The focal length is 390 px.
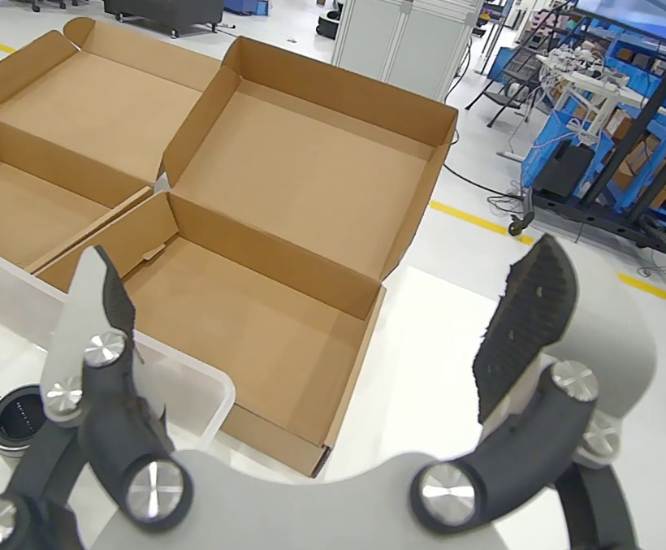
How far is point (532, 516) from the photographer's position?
378 millimetres

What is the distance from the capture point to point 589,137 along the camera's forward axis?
6.523ft

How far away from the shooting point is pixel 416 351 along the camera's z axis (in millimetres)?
490

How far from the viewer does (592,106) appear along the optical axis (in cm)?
198.2

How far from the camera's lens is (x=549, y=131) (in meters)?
2.32

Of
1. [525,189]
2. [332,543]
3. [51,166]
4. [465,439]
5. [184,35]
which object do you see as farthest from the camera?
[184,35]

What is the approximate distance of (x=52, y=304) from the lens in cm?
33.2

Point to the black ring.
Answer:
(15, 419)

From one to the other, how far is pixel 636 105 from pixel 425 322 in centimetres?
191.3

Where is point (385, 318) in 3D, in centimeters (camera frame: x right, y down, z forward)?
(6.5, 5.5, 51.7)

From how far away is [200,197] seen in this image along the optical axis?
1.601ft

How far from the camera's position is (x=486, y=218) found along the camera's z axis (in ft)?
6.62

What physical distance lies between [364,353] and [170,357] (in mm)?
176

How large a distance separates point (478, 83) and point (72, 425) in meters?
4.61

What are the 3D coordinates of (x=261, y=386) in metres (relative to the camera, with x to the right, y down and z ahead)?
(-0.075, 0.113, 0.413)

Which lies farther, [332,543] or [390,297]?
[390,297]

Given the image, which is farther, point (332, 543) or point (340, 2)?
point (340, 2)

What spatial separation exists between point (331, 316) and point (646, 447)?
4.254 ft
